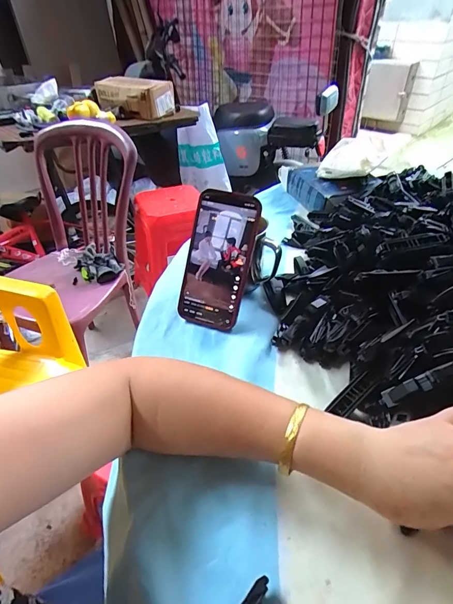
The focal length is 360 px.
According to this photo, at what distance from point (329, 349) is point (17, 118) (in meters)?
1.820

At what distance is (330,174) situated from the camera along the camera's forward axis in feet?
2.210

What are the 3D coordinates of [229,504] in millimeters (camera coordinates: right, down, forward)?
(2, 159, 284)

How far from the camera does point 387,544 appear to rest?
26.5cm

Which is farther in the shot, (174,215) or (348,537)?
(174,215)

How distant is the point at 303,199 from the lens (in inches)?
27.96

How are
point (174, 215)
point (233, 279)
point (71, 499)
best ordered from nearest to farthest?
point (233, 279) < point (71, 499) < point (174, 215)

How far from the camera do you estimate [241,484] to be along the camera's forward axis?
0.293m

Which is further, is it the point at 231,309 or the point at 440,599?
the point at 231,309

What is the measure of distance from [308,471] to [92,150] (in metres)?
1.365

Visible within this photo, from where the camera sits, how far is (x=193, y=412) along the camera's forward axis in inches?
10.94

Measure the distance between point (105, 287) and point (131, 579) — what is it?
1030 mm

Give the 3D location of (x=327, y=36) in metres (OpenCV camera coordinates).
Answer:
(0.591, -1.561, 2.121)

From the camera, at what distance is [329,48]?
2.196 meters

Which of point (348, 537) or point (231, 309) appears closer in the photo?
point (348, 537)

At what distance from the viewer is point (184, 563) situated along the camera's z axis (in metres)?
0.258

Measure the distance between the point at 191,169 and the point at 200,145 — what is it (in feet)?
0.899

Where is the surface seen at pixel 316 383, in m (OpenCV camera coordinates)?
(0.095, 0.086, 0.380)

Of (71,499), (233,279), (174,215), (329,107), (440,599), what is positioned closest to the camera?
(440,599)

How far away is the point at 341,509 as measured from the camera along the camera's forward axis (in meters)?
0.282

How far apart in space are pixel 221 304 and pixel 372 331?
173 millimetres

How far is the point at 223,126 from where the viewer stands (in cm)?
236.3

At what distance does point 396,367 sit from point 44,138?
132.9 centimetres
